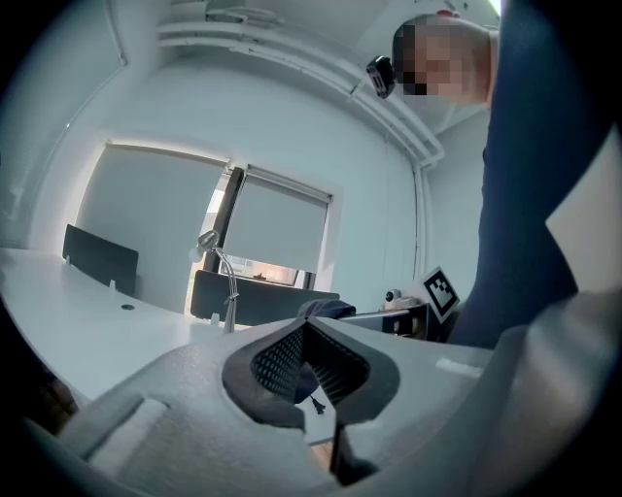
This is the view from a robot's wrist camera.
Input: Tell me how far into the scene the lamp located at (208,240) sits, measured from the camera.
Output: It's about 391 millimeters away.
Input: Which is closer to the camera if you compare the spot at (294,347) and the spot at (356,263)?
Output: The closer one is the spot at (294,347).
Input: Distance of the lamp located at (208,240) relative to the spot at (390,261)?
Output: About 1314 millimeters apart.
Input: How far is the spot at (359,337) from me, looking through this camera?
Output: Depth: 75 millimeters.
Input: How far is it from the spot at (359,337) over to the spot at (356,263)?
Output: Close to 1027 millimeters.
Input: Compute the norm of the vector from the spot at (294,347) to the spot at (314,122).
Output: I'd say 1514 millimeters.
Input: please estimate depth for the spot at (341,296)
Output: Estimated at 975 millimeters.
